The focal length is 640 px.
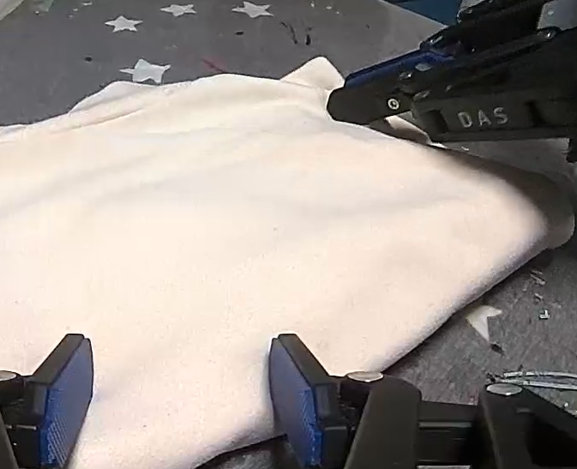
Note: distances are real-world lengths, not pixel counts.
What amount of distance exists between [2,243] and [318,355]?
0.335 feet

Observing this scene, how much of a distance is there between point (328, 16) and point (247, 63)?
4.29 inches

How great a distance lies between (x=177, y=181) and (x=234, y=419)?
0.315ft

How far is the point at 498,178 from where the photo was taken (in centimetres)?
23.5

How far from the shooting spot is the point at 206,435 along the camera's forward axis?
14.9 cm

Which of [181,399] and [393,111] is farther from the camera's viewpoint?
[393,111]

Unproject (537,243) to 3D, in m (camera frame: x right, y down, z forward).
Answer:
(0.093, 0.004, 0.224)

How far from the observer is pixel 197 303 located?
17.2 cm

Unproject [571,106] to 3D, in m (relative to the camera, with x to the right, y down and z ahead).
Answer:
(0.088, -0.037, 0.180)

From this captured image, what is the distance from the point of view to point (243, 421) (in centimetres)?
15.4

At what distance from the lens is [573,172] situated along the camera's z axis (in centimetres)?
30.3

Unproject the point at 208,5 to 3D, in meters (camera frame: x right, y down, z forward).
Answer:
(-0.053, -0.160, 0.425)

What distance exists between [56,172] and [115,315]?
0.246ft

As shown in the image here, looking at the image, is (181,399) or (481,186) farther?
(481,186)

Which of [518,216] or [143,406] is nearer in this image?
[143,406]

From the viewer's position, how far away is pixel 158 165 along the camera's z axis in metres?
0.226

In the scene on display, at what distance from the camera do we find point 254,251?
19.5cm

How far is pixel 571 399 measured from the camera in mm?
191

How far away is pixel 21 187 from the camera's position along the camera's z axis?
0.207 metres

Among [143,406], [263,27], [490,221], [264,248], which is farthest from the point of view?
[263,27]

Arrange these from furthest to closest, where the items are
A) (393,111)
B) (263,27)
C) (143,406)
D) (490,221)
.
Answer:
(263,27)
(393,111)
(490,221)
(143,406)

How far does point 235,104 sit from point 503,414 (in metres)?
0.200

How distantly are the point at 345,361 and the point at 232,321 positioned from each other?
33mm
